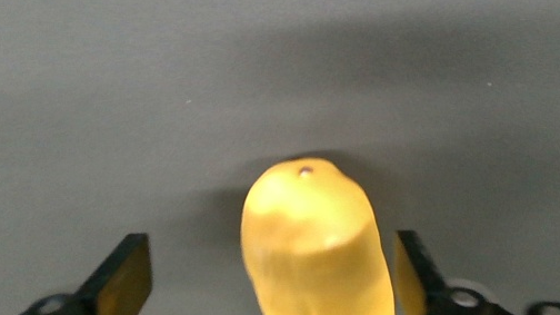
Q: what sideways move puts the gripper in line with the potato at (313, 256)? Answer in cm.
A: 1.5 right
